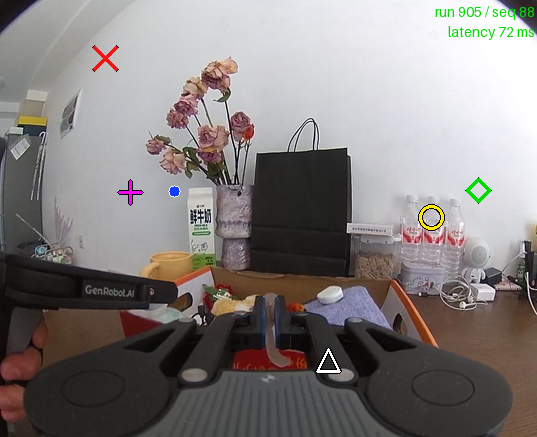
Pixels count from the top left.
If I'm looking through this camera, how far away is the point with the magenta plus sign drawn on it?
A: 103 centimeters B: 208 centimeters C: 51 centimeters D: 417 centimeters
A
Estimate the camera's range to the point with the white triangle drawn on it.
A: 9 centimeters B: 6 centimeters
B
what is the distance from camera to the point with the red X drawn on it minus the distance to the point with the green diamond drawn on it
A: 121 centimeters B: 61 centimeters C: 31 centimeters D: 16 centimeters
B
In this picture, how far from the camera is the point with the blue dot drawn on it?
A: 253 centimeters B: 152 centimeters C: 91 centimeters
C
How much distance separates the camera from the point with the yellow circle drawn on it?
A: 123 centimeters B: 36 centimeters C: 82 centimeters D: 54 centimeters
D
